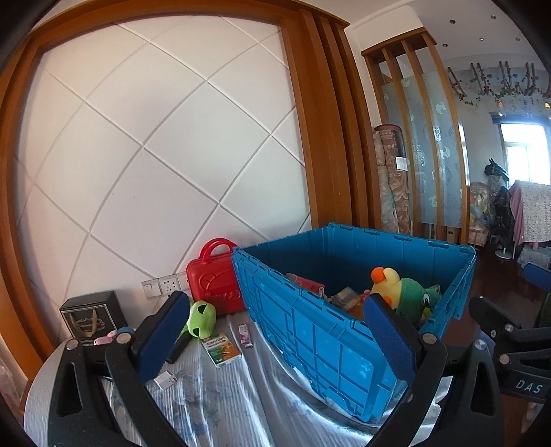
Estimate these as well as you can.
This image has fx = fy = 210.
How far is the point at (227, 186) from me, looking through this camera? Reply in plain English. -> About 88.8 centimeters from the camera.
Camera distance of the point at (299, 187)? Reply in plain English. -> I'd say 106.2 centimeters.
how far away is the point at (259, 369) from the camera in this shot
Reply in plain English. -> The camera is 49.5 centimeters from the point at (259, 369).
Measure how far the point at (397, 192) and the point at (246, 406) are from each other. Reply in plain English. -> My estimate is 140.5 centimeters.
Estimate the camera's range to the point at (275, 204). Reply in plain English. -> It's 101.1 centimeters away.
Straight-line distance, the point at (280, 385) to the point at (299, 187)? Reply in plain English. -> It's about 88.9 centimeters.
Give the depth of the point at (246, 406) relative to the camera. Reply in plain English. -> Its depth is about 37.0 centimeters.
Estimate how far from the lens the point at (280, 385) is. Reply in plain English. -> It's 42.7 centimeters away.
